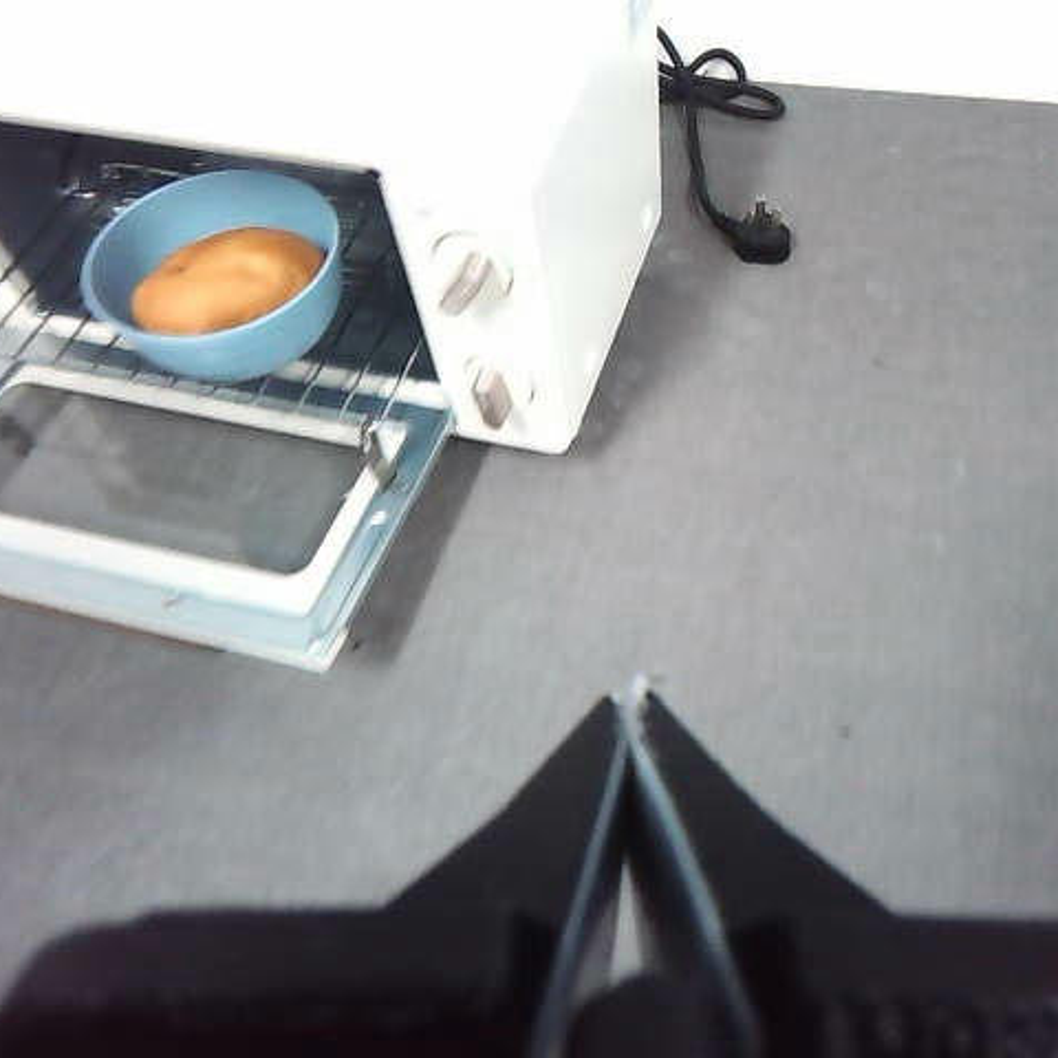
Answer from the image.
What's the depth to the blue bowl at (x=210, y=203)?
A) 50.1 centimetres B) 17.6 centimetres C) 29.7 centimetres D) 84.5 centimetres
A)
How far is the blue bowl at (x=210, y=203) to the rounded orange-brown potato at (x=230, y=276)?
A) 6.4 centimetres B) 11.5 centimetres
A)
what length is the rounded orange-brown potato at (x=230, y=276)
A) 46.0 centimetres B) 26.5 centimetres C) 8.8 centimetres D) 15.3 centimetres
C)
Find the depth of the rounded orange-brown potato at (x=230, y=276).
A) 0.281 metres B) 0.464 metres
B)
